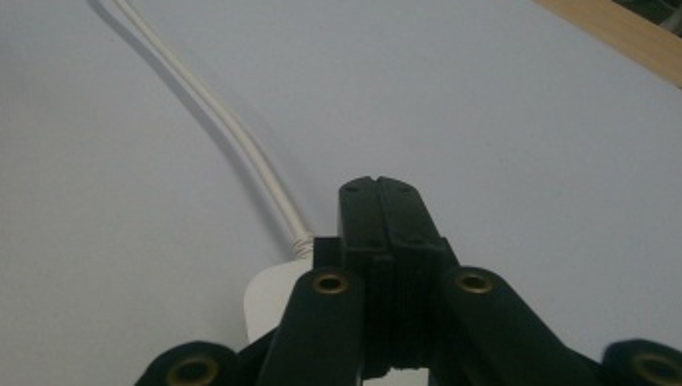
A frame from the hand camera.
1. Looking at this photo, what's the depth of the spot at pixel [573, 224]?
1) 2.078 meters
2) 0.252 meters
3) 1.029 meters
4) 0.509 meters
2) 0.252 meters
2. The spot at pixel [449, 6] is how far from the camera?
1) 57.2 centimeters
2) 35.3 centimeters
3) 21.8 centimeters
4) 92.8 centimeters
2) 35.3 centimeters
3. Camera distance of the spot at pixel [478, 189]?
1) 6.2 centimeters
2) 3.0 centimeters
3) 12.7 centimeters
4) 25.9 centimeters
4) 25.9 centimeters
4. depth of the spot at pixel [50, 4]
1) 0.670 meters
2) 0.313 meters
2) 0.313 meters
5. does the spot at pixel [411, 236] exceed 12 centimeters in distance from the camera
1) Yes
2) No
2) No
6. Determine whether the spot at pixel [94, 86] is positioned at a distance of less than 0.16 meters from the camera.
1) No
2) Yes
1) No
